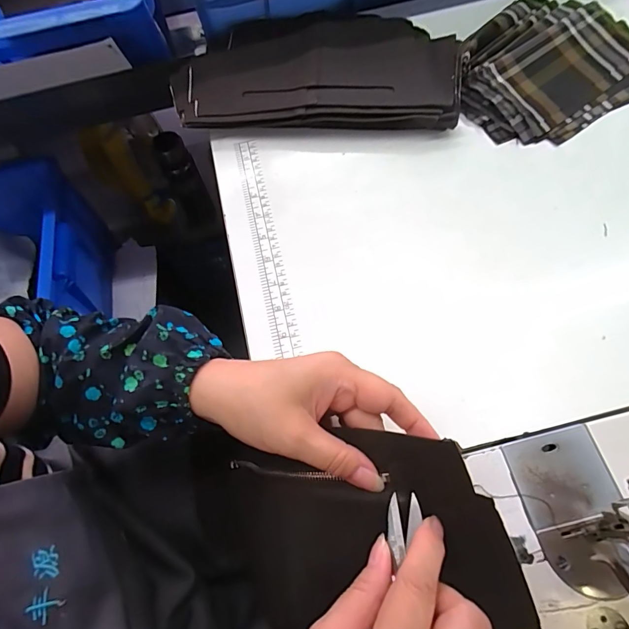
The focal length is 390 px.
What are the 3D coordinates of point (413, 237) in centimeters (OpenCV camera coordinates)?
(11.3, -8.8, 44.7)

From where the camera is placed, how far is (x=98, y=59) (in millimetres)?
449

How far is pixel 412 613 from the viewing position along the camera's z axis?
0.176 meters

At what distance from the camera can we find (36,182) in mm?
661

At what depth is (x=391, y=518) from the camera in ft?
0.770

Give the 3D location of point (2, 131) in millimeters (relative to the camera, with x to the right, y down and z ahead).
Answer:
(-443, -260, 557)

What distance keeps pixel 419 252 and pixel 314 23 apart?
0.988ft

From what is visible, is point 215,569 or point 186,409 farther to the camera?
point 215,569

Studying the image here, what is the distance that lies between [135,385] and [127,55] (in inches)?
16.18

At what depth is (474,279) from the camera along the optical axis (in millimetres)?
444

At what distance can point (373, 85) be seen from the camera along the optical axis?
0.414m

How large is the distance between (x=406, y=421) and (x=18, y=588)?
0.239 meters

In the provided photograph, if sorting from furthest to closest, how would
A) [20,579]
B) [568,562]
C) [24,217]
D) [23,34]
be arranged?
[24,217] → [23,34] → [568,562] → [20,579]

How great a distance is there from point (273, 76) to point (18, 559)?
468 mm

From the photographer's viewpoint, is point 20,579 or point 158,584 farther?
point 158,584

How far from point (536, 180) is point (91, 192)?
0.846 meters

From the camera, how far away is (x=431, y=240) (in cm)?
44.5

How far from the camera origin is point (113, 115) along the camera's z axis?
579 millimetres

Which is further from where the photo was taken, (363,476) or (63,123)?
(63,123)

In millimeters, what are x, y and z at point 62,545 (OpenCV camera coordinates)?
(-159, 146, 249)

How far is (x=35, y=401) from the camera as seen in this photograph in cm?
31.1

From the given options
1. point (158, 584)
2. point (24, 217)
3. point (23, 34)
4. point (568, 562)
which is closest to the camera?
point (568, 562)

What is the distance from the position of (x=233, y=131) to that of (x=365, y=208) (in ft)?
0.533
